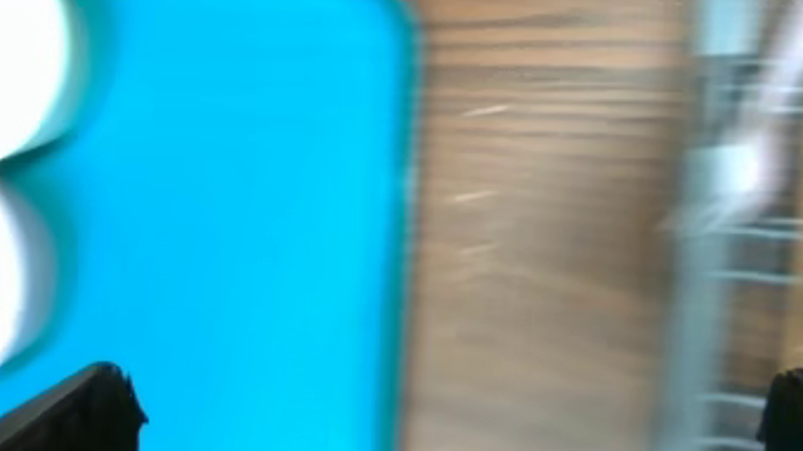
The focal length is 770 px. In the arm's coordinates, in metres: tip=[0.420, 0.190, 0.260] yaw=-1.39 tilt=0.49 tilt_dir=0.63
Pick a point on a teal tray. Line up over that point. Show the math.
Teal tray: pixel (216, 190)
Going straight down, the gripper lands at: (580, 209)
Gap right in the picture ≈ -0.186 m
Gap up in the picture ≈ 0.004 m
Picture right, in the arm's axes = (cos(yaw), sin(yaw)) = (cos(-1.39), sin(-1.39)) = (0.180, -0.984)
Picture up, in the arm's axes = (-sin(yaw), cos(yaw)) = (0.984, 0.180)
Move = gap right × picture right + gap up × picture up = -0.186 × (0.180, -0.984) + 0.004 × (0.984, 0.180) = (-0.030, 0.184) m
Goal = tip + move = (0.420, 0.190) + (-0.030, 0.184) = (0.390, 0.374) m
Length of the move = √((-0.030)² + 0.184²) = 0.186 m
Lined up to begin with (within 0.02 m)? 0.186 ≥ 0.02, so no
